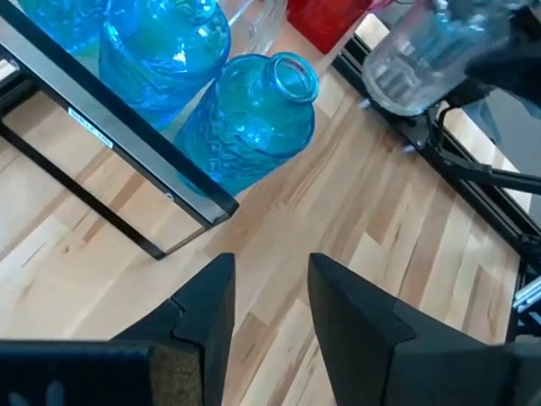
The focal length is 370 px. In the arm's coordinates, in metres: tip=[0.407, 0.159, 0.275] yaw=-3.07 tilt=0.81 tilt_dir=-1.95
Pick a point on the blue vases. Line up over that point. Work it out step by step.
Blue vases: at (258, 118)
Going straight down, the gripper lands at: (133, 320)
Offset right in the picture ≈ 0.018 m
Offset up in the picture ≈ 0.086 m
Picture right, in the arm's axes = (cos(yaw), sin(yaw)) = (cos(-3.07), sin(-3.07)) = (-0.997, -0.072)
Picture up, in the arm's axes = (-sin(yaw), cos(yaw)) = (0.072, -0.997)
Move = offset right · picture right + offset up · picture up = 0.018 · (-0.997, -0.072) + 0.086 · (0.072, -0.997) = (-0.012, -0.087) m
Target = tip + move = (0.407, 0.159) + (-0.012, -0.087) = (0.395, 0.072) m
Distance to move = √((-0.012)² + (-0.087)²) = 0.088 m
Already lined up (within 0.02 m)? 0.088 ≥ 0.02, so no
